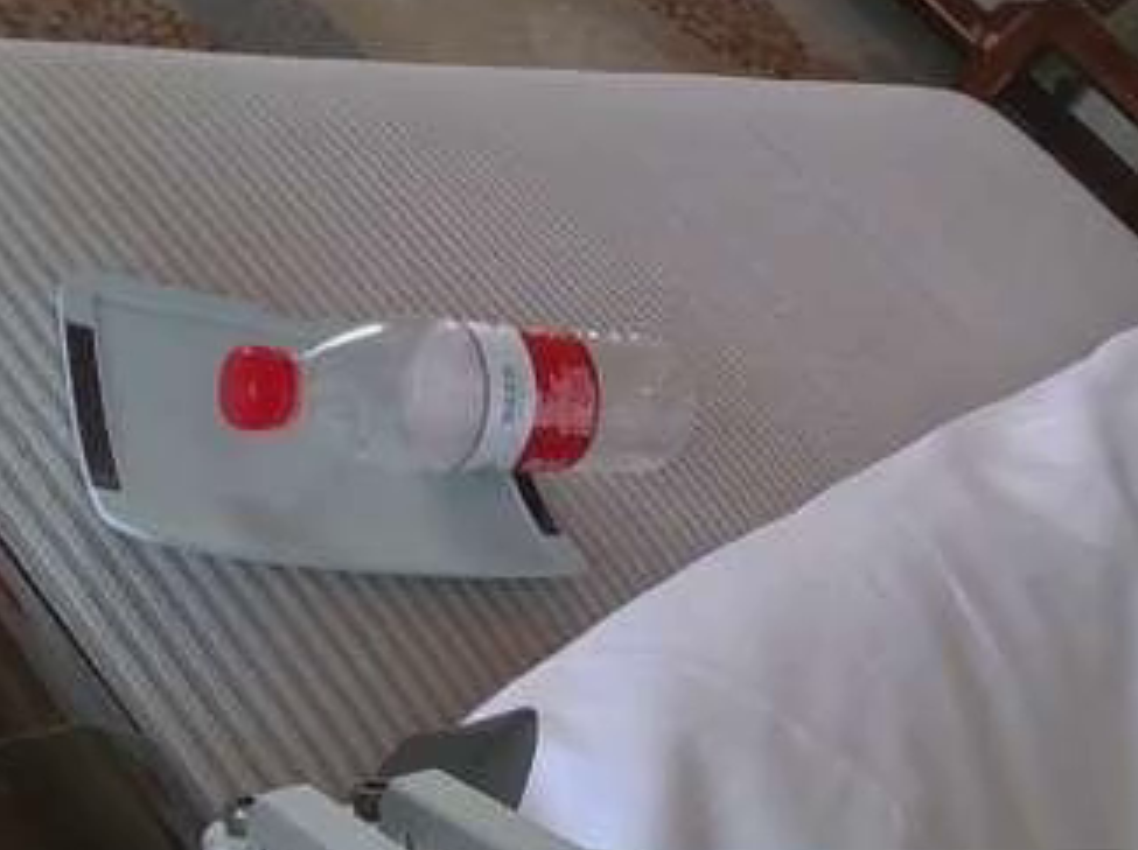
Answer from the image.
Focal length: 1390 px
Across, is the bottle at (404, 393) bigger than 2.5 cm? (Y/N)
Y
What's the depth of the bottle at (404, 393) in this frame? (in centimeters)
The depth of the bottle at (404, 393) is 54.1 cm.
